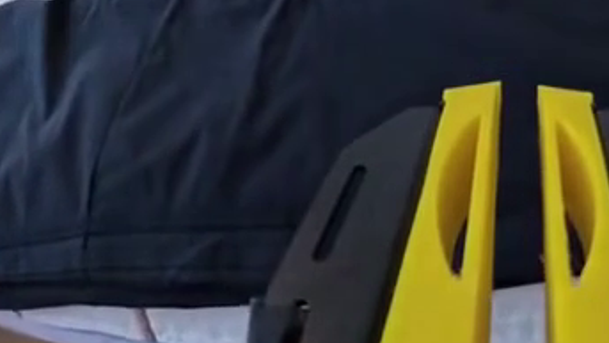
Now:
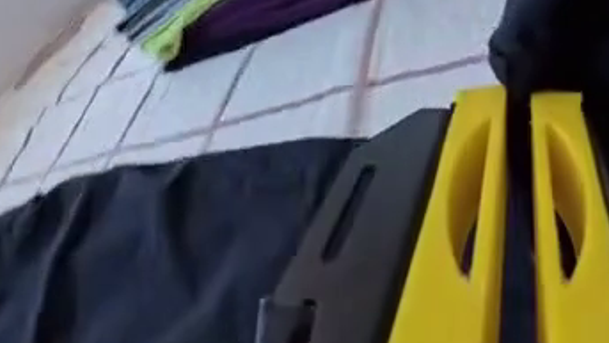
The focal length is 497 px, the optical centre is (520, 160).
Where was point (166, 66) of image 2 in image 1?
out of view
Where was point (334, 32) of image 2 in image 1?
out of view
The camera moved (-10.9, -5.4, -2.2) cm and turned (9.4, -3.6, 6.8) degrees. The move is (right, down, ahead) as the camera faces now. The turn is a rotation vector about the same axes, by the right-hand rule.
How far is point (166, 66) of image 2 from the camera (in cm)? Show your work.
In image 1: out of view, so can't triangulate
Depth by eye: about 63.6 cm
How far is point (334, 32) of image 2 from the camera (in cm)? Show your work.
In image 1: out of view, so can't triangulate
Depth by eye: about 58.9 cm
